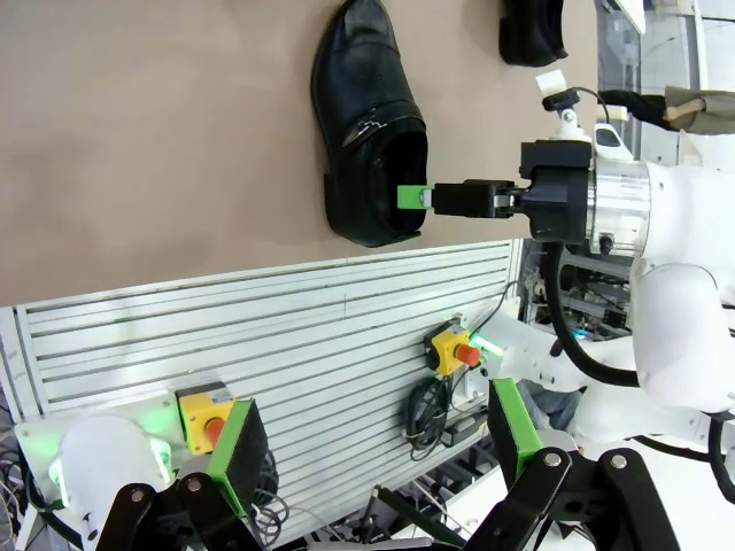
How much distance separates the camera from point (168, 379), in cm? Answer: about 51 cm
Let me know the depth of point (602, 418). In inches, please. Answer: about 25 in
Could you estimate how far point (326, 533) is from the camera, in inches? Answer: about 31 in
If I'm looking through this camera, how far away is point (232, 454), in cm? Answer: about 11 cm
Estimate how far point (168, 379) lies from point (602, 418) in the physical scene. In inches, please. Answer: about 28 in
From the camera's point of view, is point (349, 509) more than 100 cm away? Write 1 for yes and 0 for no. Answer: 0
